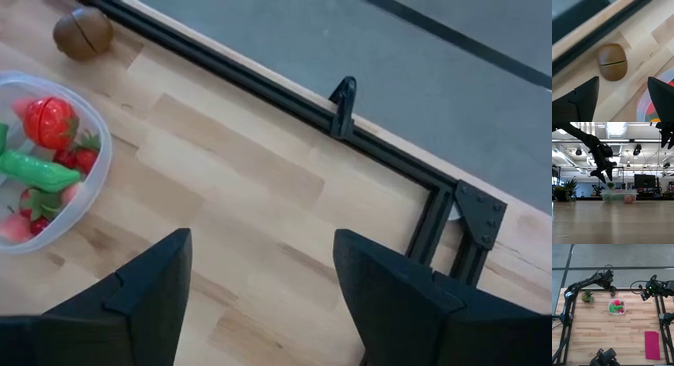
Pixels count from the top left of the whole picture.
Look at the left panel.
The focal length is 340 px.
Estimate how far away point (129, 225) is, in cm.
36.9
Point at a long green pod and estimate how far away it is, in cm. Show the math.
Position in the image: (39, 171)
Edges: (33, 187), (42, 159)
Size in the image = sqrt((42 - 33)**2 + (187 - 159)**2) = 29 px
Real size ~ 2.9 cm
Distance from the camera = focal length * real size / size in the image = 340 * 2.9 / 29 = 34.0 cm
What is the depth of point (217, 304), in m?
0.356
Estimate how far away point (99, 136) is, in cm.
36.5
